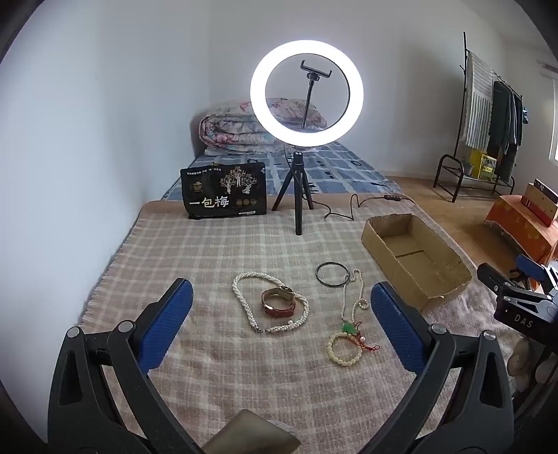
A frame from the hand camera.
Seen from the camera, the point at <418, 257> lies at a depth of 44.6 cm.
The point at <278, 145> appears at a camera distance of 122.2 cm.
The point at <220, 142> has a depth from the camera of 114.4 cm.
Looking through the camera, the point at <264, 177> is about 57.4 cm away.
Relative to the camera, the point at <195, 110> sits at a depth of 112.9 cm.
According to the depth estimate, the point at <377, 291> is 9.8 cm from the camera.
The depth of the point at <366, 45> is 123.1 cm.
